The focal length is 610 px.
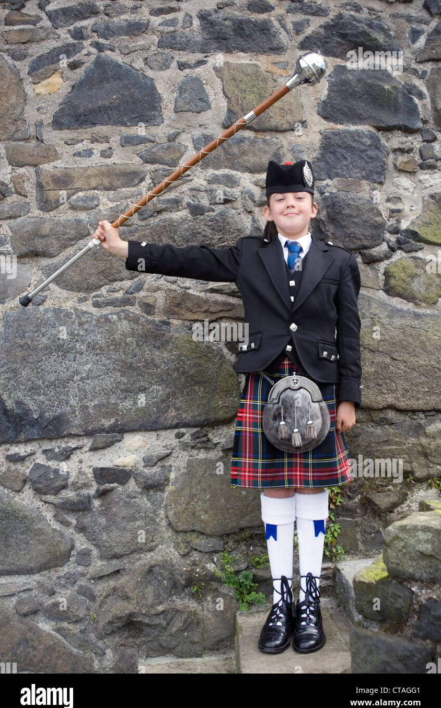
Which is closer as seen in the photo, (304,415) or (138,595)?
(304,415)

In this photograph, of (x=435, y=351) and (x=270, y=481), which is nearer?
(x=270, y=481)

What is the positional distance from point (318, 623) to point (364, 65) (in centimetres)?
267

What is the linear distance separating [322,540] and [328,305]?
969 millimetres

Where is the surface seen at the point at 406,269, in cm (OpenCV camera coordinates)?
(92, -42, 305)

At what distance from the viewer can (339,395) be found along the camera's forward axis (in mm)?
2534

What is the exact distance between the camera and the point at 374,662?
1.86 m

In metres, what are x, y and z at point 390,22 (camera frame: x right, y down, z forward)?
(0.87, -1.70, 3.17)

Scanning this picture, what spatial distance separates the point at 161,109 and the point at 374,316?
1450 mm

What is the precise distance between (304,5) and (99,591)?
3024 mm

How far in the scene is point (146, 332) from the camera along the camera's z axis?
9.46ft

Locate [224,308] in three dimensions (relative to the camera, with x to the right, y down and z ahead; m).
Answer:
(0.02, -0.22, 2.93)

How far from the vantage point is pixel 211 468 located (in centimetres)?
288

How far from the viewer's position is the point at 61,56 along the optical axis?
3.02 m

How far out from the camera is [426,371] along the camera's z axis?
117 inches

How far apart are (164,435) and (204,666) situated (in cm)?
103

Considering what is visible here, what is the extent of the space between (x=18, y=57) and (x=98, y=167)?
27.2 inches

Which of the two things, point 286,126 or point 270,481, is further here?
point 286,126

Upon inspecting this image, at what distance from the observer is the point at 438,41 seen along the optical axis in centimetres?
318

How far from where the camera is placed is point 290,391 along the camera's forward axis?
2.36 meters

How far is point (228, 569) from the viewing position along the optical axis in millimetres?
2840
